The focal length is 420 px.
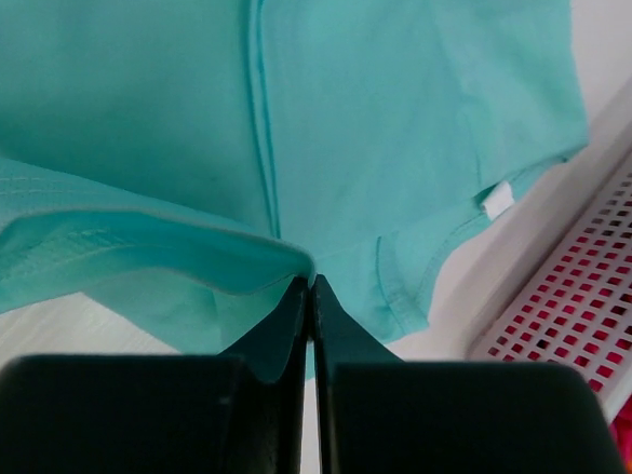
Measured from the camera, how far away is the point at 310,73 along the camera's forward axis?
185 mm

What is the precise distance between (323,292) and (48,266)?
94mm

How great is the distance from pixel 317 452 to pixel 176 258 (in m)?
0.112

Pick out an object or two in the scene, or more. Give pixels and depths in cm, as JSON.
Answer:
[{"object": "small white tag", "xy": [498, 200], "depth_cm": 27.2}]

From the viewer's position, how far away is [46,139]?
147 millimetres

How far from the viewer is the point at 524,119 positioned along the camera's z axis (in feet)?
0.883

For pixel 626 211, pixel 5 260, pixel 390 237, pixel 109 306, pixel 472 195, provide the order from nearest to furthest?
pixel 5 260
pixel 109 306
pixel 390 237
pixel 472 195
pixel 626 211

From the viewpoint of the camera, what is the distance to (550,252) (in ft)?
1.144

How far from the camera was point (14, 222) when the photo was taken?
0.414 feet

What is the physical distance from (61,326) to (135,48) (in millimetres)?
111

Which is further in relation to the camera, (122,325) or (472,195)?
(472,195)

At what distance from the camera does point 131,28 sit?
0.148 m

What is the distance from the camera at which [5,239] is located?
130mm

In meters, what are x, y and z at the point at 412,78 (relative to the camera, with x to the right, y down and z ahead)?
(0.049, -0.082, 0.216)

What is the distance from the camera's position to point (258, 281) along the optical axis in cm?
16.7

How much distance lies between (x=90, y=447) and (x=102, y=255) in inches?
5.20

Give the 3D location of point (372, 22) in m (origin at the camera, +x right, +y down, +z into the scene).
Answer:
(0.026, -0.099, 0.193)

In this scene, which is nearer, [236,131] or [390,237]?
[236,131]
